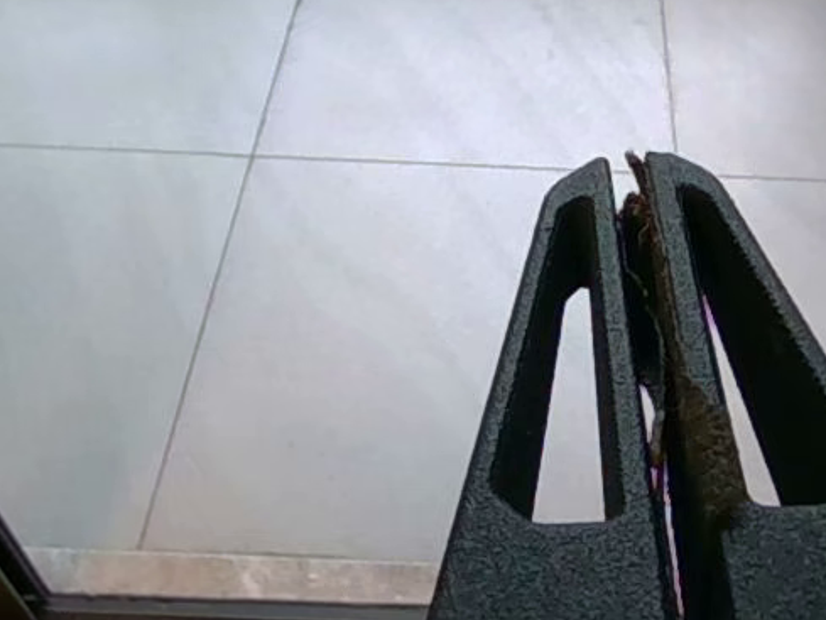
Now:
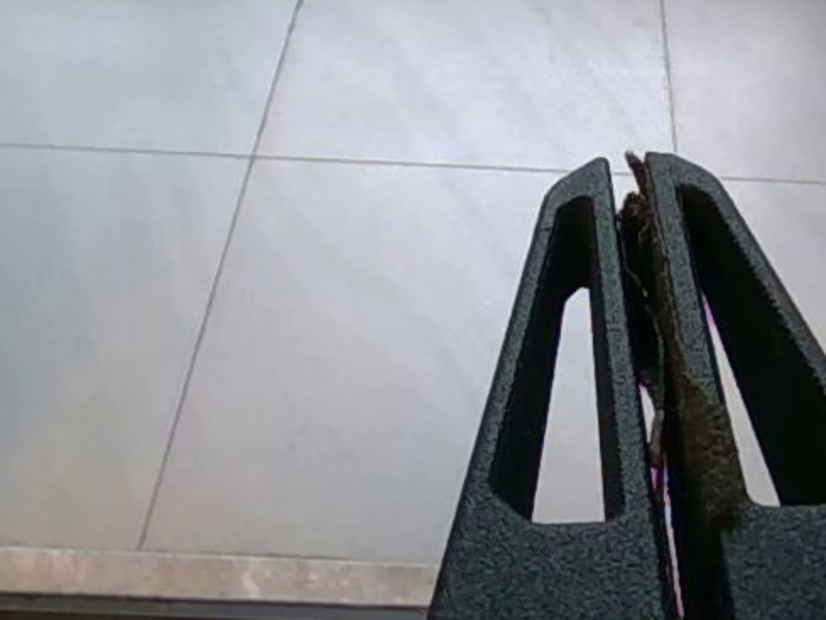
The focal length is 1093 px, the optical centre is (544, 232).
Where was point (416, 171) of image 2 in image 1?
[415, 169]
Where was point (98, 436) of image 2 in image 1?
[98, 435]
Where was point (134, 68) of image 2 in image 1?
[133, 67]
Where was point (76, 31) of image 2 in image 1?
[75, 30]
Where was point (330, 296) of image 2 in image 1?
[329, 295]
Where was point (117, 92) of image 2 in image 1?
[116, 91]
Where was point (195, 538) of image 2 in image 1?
[195, 536]
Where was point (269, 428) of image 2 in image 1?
[269, 426]
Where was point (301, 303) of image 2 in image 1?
[300, 301]
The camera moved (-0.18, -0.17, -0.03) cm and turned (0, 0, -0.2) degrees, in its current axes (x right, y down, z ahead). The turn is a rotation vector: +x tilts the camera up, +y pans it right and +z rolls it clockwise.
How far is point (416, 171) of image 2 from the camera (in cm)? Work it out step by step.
In image 1: (415, 169)
Lens distortion: small
With the camera's turn undone = (415, 169) rotated by (0, 0, 0.2) degrees = (415, 169)
Disparity in y = 169 - 171 = -2 px, too small to triangulate
Depth ≈ 149.4 cm
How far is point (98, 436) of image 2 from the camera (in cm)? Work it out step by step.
In image 1: (98, 435)
Lens distortion: small
With the camera's turn undone = (98, 435) rotated by (0, 0, 0.2) degrees = (97, 433)
Disparity in y = 433 - 436 = -3 px, too small to triangulate
Depth ≈ 120.4 cm
